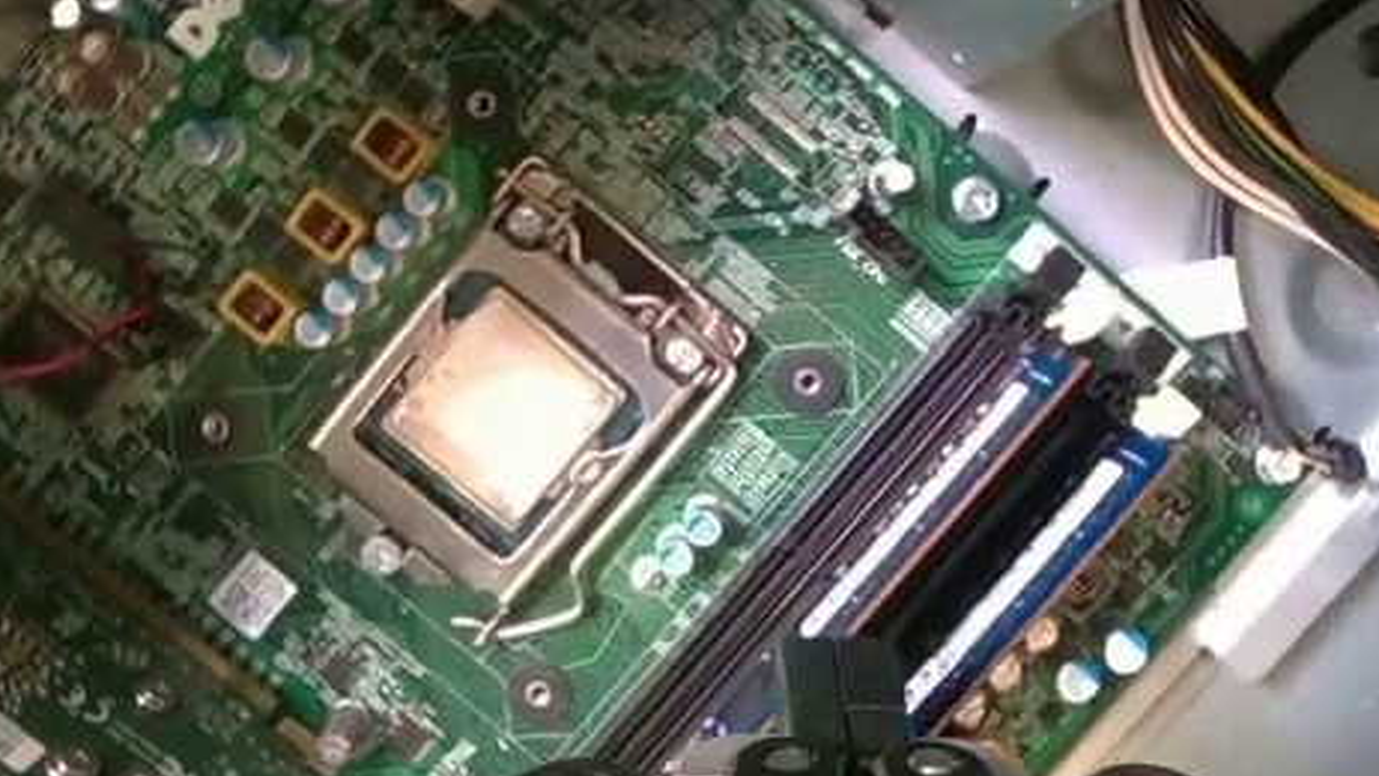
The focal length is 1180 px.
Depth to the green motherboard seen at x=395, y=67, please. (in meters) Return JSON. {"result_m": 0.205}
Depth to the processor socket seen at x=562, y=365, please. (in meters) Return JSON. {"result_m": 0.204}
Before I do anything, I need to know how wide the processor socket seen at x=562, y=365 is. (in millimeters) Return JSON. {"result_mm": 67}
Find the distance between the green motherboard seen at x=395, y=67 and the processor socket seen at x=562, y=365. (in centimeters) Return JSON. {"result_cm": 6.0}
